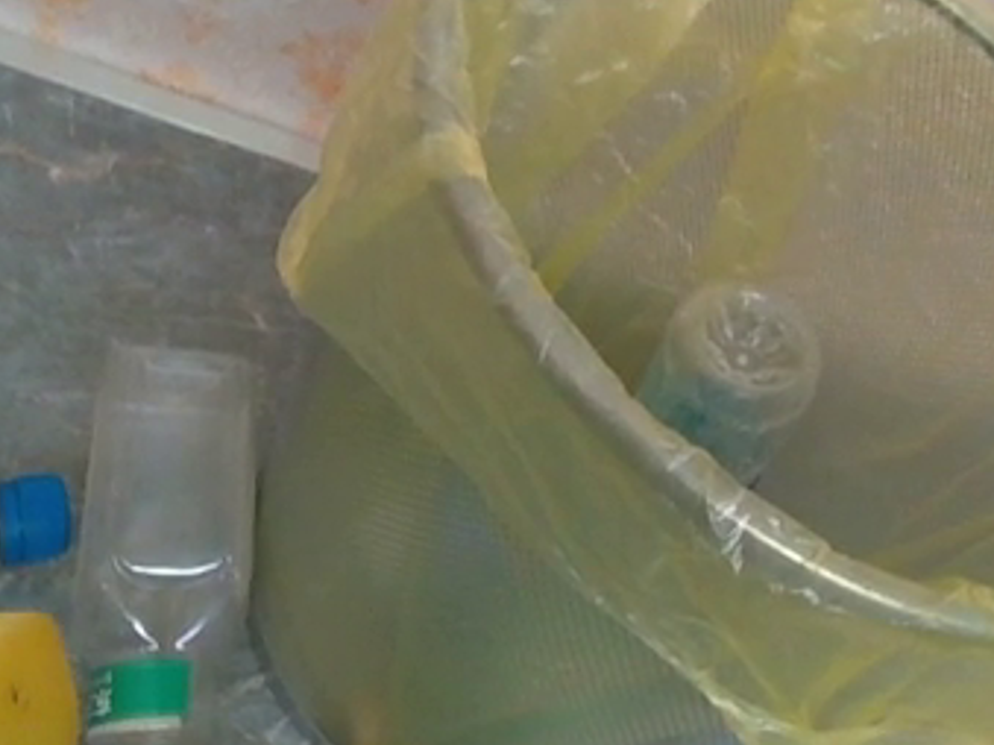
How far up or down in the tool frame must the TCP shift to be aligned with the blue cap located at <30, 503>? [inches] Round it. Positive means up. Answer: -7
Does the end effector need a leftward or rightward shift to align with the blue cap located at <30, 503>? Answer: left
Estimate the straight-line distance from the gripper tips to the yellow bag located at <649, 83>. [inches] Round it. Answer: 14
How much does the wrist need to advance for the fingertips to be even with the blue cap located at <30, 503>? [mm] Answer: 247
